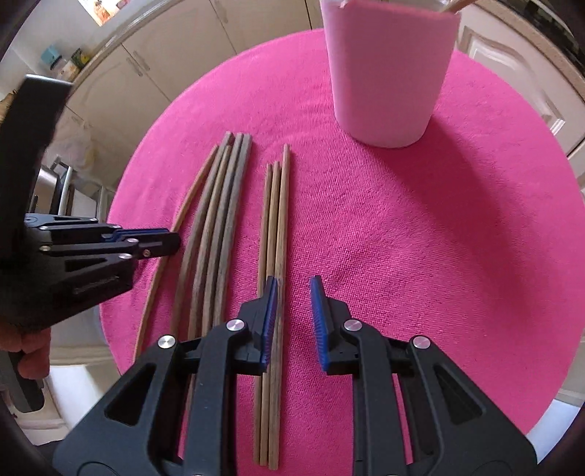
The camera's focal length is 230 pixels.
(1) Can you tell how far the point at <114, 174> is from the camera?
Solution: 112.0cm
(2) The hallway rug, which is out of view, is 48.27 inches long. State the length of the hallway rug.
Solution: 48.27 inches
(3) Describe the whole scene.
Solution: Several thin sticks in brown, tan and dark grey lie side by side on a round pink surface, with a pink cup standing near the top. A black gripper reaches in from the bottom, and a hand holds a black device at the left. White cabinet doors are visible in the background.
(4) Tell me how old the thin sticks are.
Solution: Can't tell from the photo.
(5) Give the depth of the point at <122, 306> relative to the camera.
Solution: 16.3cm
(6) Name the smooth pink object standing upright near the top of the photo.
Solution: A cup
